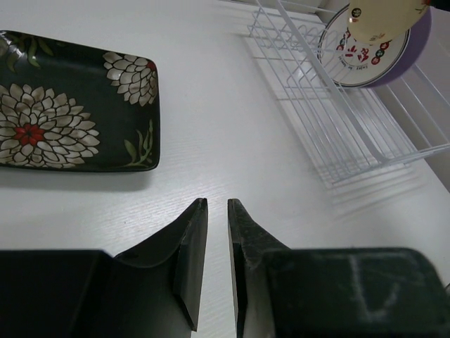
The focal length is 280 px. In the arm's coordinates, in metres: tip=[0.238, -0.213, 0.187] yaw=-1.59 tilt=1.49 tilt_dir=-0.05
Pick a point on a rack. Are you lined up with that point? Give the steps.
Rack: at (361, 132)
Going straight down, the gripper lands at: (157, 277)
Gap right in the image ≈ 0.226 m
Gap up in the image ≈ 0.179 m
Image right, in the arm's axes = (cos(yaw), sin(yaw)) = (cos(-1.59), sin(-1.59)) = (-0.019, -1.000)
Image up, in the arm's axes = (-sin(yaw), cos(yaw)) = (1.000, -0.019)
Move = gap right * image right + gap up * image up = 0.226 * (-0.019, -1.000) + 0.179 * (1.000, -0.019) = (0.175, -0.229) m
Target = tip + move = (0.238, -0.213) + (0.175, -0.229) = (0.413, -0.442) m
Distance to move = sqrt(0.175^2 + (-0.229)^2) = 0.288 m
Lined up (within 0.02 m)? 0.288 >= 0.02, so no
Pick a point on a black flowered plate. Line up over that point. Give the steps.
Black flowered plate: at (80, 105)
Going straight down, the gripper lands at: (157, 277)
Gap right in the image ≈ -0.125 m
Gap up in the image ≈ 0.189 m
Image right, in the arm's axes = (cos(yaw), sin(yaw)) = (cos(-1.59), sin(-1.59)) = (-0.019, -1.000)
Image up, in the arm's axes = (-sin(yaw), cos(yaw)) = (1.000, -0.019)
Move = gap right * image right + gap up * image up = -0.125 * (-0.019, -1.000) + 0.189 * (1.000, -0.019) = (0.191, 0.121) m
Target = tip + move = (0.238, -0.213) + (0.191, 0.121) = (0.429, -0.092) m
Distance to move = sqrt(0.191^2 + 0.121^2) = 0.226 m
Already lined up (within 0.02 m)? 0.226 >= 0.02, so no
